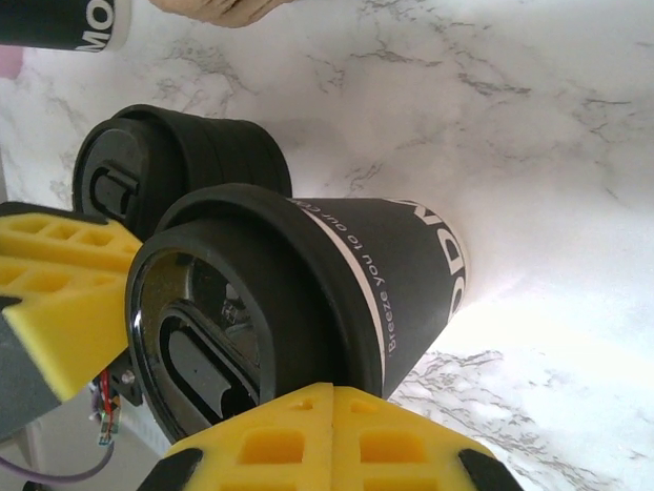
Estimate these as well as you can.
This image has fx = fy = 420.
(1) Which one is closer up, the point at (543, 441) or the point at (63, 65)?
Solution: The point at (543, 441).
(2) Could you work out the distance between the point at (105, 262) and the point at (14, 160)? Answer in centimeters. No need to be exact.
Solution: 52 cm.
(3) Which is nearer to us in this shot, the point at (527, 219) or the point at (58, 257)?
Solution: The point at (58, 257).
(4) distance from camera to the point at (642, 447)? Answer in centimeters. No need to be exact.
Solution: 15 cm.
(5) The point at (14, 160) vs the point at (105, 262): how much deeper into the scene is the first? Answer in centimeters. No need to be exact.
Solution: 39 cm.
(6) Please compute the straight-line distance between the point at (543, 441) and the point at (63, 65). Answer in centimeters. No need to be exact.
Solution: 48 cm.
